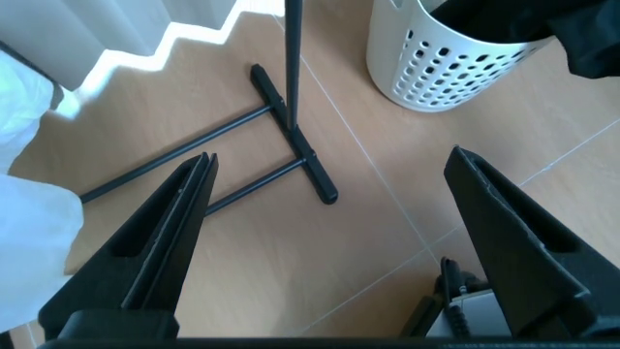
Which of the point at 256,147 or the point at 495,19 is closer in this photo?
the point at 495,19

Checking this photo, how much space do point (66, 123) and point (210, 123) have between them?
34.9cm

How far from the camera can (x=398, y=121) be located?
0.824 meters

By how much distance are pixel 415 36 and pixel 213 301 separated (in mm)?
668

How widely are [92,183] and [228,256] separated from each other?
364 mm

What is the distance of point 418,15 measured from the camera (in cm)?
51.9

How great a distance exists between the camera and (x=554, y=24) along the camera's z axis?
1.555 ft

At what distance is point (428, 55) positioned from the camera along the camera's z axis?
589 millimetres

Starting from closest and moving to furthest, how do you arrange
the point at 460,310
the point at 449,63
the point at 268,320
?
the point at 460,310, the point at 449,63, the point at 268,320

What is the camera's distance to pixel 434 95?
0.713 m

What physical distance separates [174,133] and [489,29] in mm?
705

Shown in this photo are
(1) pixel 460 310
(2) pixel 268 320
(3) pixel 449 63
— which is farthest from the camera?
(2) pixel 268 320

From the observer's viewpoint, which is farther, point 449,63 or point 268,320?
point 268,320

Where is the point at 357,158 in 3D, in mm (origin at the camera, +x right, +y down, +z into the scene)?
(129, -39, 792)

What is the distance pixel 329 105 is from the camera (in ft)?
2.711

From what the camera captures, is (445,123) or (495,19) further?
(445,123)

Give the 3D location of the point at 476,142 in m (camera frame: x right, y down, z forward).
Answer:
(0.442, -0.081, 0.821)

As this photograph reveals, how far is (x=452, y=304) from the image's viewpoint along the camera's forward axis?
0.472 metres

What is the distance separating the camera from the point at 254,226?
737 millimetres

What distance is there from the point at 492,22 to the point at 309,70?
436 mm

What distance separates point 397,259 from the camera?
2.409 ft

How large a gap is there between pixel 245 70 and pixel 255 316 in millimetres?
605

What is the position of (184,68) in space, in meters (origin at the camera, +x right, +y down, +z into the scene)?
(-0.318, -0.277, 0.833)
